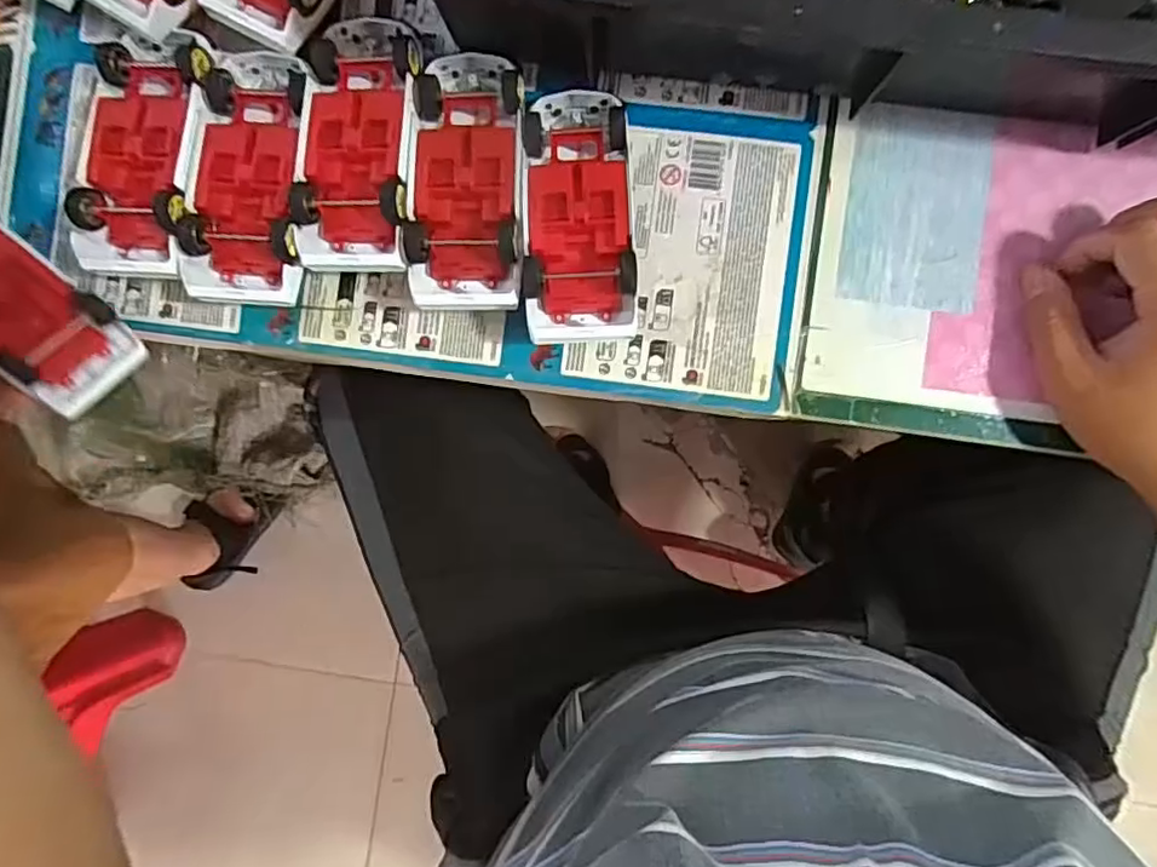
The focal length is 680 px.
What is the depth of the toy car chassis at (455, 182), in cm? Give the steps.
Edge pixels: (465, 52), (460, 310)
Physical size ≈ 12.9 cm
Size in the image = √((465 − 460)² + (310 − 52)²) = 258 px
Depth = focal length × physical size ÷ size in the image = 680 × 12.9 ÷ 258 = 34.0 cm
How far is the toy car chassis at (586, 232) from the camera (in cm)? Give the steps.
Edge pixels: (580, 90), (578, 341)
Physical size ≈ 12.5 cm
Size in the image = √((580 − 578)² + (341 − 90)²) = 251 px
Depth = focal length × physical size ÷ size in the image = 680 × 12.5 ÷ 251 = 33.9 cm
